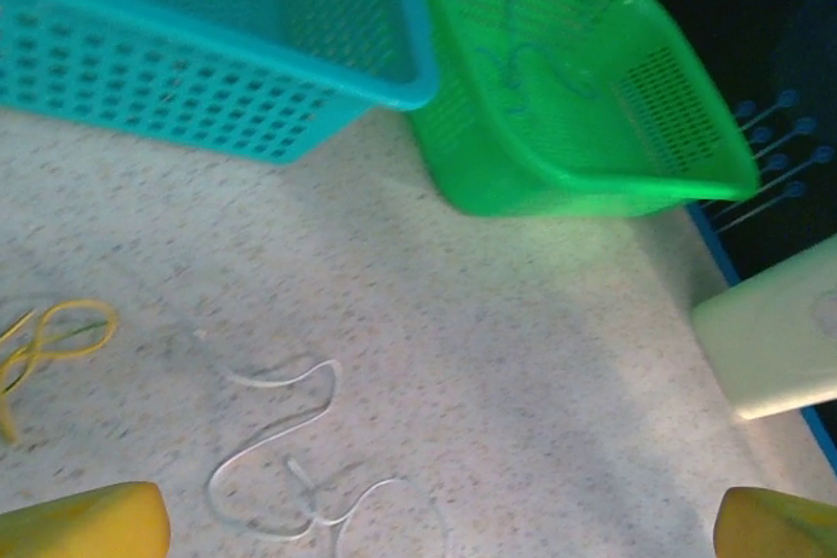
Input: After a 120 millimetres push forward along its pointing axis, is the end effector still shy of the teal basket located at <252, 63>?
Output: Yes
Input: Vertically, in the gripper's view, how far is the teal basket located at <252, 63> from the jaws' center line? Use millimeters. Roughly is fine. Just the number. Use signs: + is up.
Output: 62
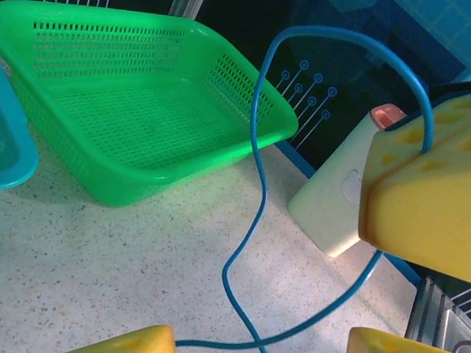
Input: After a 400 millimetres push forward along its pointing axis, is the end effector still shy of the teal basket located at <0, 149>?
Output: No
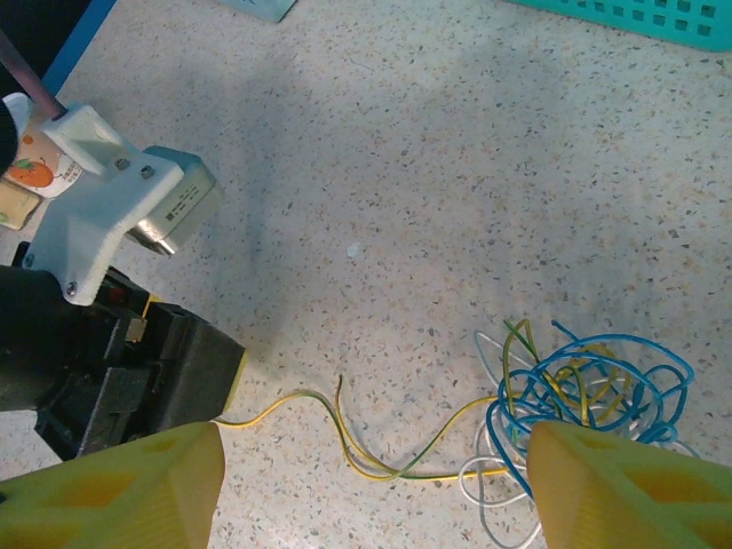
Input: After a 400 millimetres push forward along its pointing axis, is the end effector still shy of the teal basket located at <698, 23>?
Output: No
